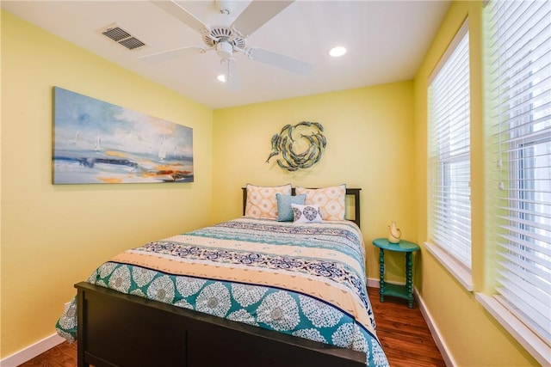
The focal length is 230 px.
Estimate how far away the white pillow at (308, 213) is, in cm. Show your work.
Edges: (293, 213), (320, 212)
Real span ≈ 30.3 cm
Span in pixels = √((320 − 293)² + (213 − 212)²) = 27 px
Depth = focal length × real span / span in pixels = 230 × 30.3 / 27 = 258.1 cm
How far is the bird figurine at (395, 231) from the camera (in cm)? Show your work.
Edges: (395, 222), (393, 243)
Real span ≈ 22.8 cm
Span in pixels = √((395 − 393)² + (243 − 222)²) = 21 px
Depth = focal length × real span / span in pixels = 230 × 22.8 / 21 = 249.7 cm
